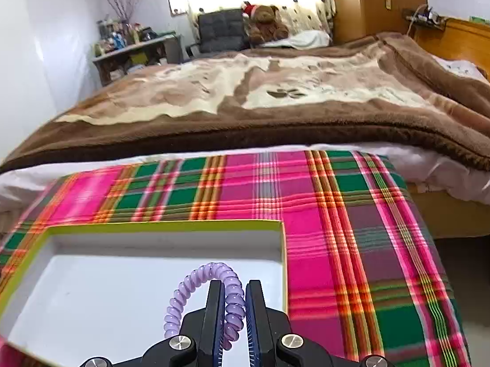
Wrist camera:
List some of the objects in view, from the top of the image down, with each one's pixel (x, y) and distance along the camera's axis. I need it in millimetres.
1. brown teddy bear: [264, 26]; 1929 mm
2. black office chair: [223, 30]; 1970 mm

